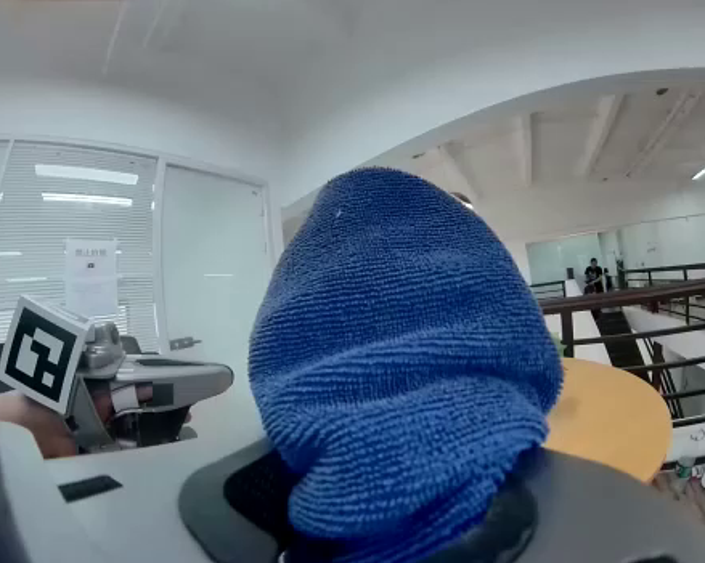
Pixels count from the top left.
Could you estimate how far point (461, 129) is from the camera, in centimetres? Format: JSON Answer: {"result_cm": 139.1}
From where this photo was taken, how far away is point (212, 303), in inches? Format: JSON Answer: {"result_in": 67.2}
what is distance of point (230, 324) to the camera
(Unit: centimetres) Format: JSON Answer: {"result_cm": 177.9}
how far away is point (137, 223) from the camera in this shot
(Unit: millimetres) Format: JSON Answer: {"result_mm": 1345}
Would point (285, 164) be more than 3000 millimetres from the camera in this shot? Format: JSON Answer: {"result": false}
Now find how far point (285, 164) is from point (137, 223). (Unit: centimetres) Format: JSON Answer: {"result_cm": 154.8}
